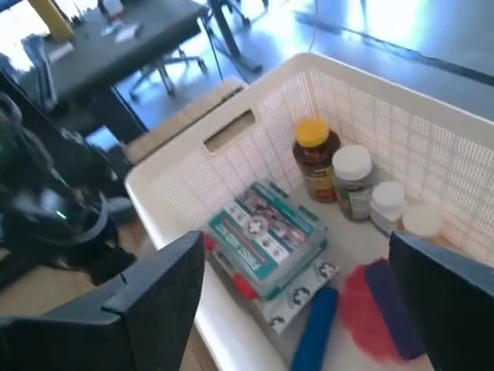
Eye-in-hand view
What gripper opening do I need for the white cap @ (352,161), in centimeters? 5.1 centimeters.
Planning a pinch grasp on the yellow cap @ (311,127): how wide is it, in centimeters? 4.7 centimeters.
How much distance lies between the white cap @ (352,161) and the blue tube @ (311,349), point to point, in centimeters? 23.9 centimeters.
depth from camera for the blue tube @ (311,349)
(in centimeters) 39.4 centimeters.
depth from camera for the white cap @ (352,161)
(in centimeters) 44.4 centimeters.
